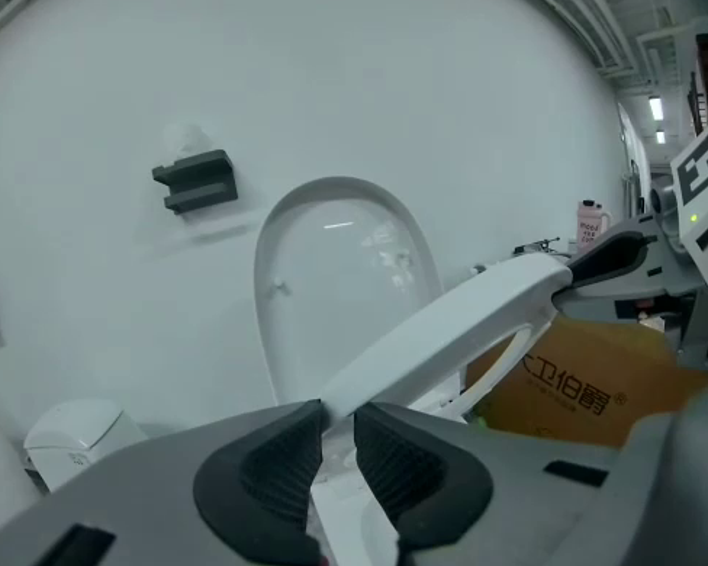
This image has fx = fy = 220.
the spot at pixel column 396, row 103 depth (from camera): 559mm
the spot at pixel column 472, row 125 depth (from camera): 654mm
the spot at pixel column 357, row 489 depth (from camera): 303mm
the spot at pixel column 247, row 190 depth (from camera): 493mm
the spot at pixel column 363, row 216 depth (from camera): 423mm
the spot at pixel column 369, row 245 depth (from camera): 428mm
